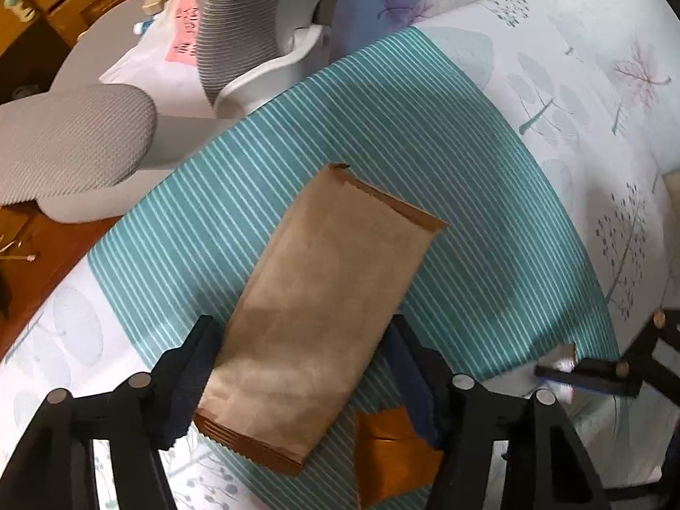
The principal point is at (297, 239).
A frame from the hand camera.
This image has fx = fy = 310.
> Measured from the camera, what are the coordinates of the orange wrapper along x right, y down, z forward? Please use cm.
3.6, 8.5, 9.1
